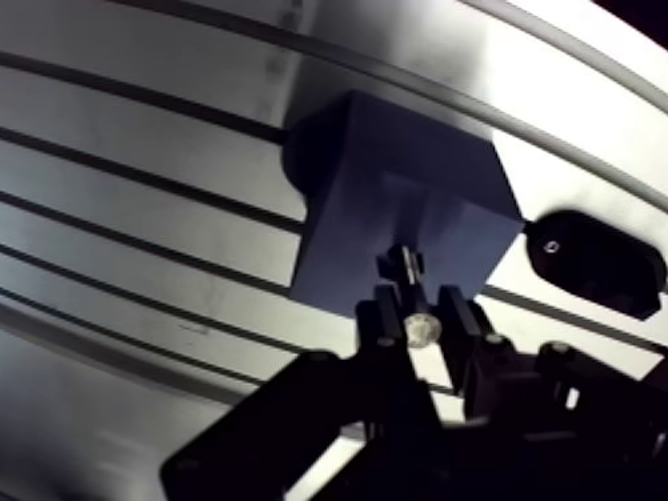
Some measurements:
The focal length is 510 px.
### In three-dimensional space, how far apart are the small pale screw at column 550, row 244 and the surface at column 319, row 341 in inches? A rough figure will do. Write numbers in words.
Six inches

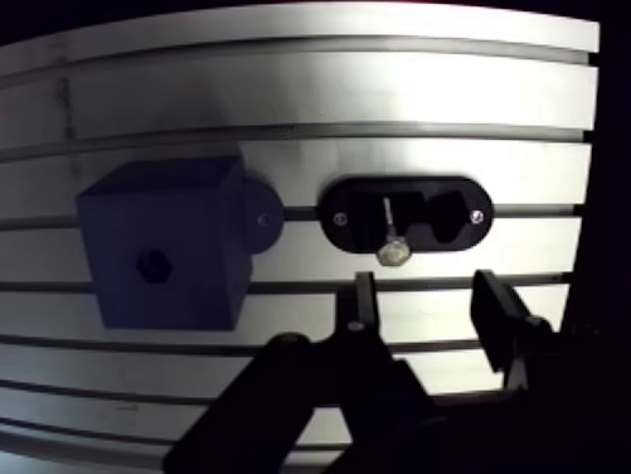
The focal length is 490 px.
### In three-dimensional space, how far apart are the surface at column 88, row 28 and the black oval holder at column 438, row 214 in inches? A rough figure will do. Write numbers in words.
Nine inches

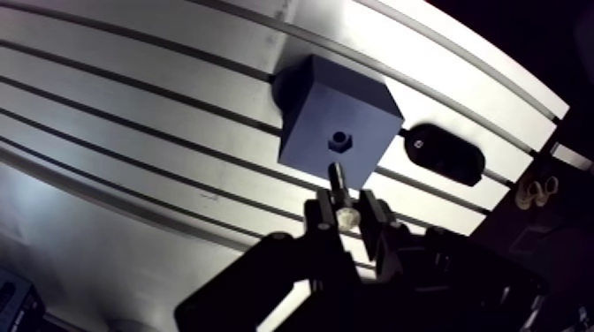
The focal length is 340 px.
### In three-dimensional space, how far apart are the dark blue block at column 329, row 106 and the black oblong holder at column 445, row 152 in inches? A rough figure will do. Write numbers in words.
Six inches

